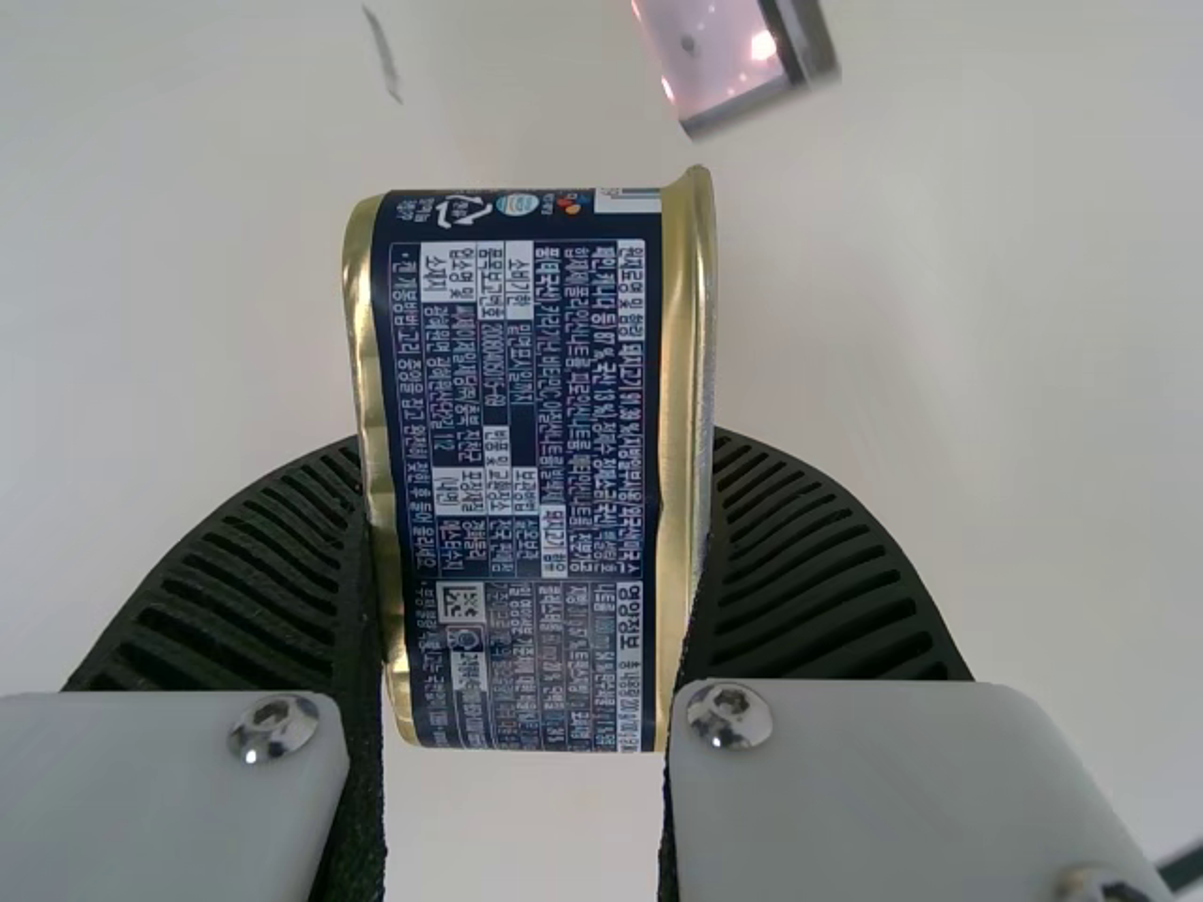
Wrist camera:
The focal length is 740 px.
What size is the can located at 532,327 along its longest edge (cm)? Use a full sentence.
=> The estimate for the length of the can located at 532,327 is 7.9 centimeters.
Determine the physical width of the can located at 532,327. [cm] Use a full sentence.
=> The true width of the can located at 532,327 is 4.6 centimeters.
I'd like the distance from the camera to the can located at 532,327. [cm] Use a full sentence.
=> The distance between the lens and the can located at 532,327 is 9.2 centimeters.
